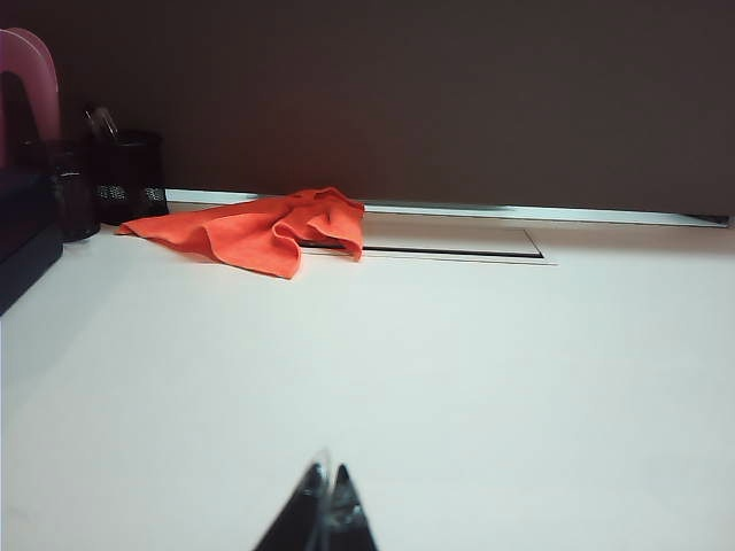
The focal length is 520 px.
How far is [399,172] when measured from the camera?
0.692m

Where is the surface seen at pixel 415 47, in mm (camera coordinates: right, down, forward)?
(45, -270, 617)

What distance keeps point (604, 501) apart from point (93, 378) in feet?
1.131

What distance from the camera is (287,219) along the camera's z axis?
24.58 inches

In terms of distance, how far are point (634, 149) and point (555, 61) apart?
0.159 m

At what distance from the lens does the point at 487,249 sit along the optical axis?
0.625m

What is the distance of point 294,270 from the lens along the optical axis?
1.766 ft

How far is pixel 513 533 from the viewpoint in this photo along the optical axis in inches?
10.95

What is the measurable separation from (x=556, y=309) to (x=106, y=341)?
397 mm

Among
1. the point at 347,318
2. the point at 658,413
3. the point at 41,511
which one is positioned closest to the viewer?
the point at 41,511

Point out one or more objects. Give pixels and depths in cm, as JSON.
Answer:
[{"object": "dark pen holder", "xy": [126, 173], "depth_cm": 61.8}]

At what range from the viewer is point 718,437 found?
352 mm

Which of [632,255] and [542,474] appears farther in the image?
[632,255]

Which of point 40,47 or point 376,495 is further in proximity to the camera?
point 40,47

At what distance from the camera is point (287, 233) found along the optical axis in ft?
1.953

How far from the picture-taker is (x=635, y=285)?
1.827 ft

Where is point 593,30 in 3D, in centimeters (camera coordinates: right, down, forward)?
(25.0, -28.6, 60.8)

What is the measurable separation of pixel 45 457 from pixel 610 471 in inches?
13.29
